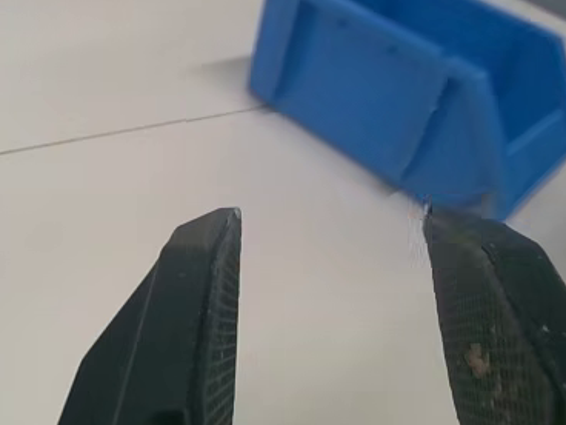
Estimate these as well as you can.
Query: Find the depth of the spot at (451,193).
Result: 0.317 m
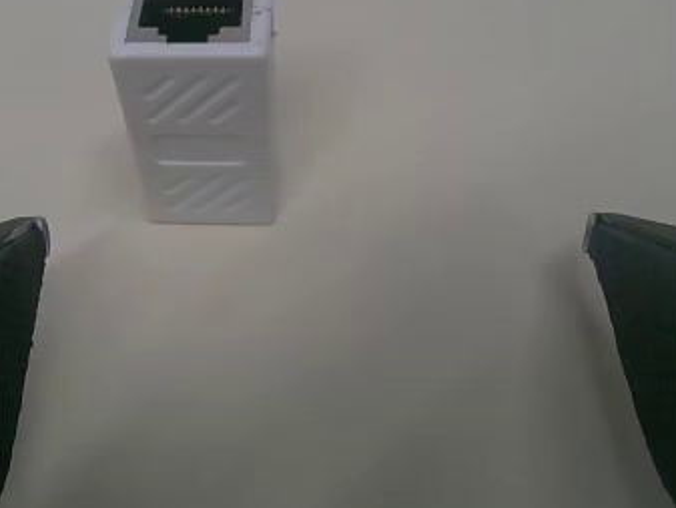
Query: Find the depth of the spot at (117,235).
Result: 0.135 m
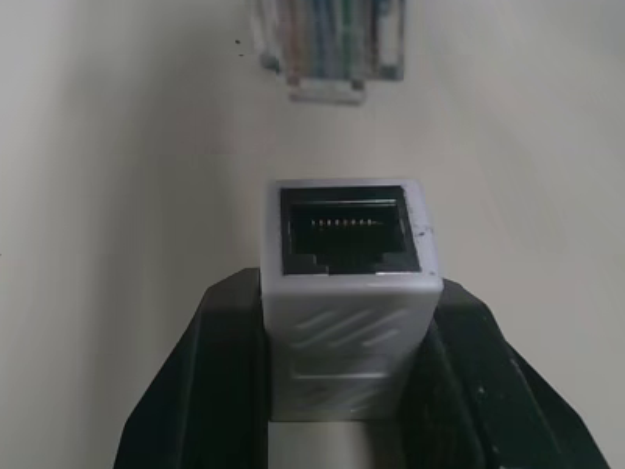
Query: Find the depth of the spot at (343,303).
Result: 0.071 m
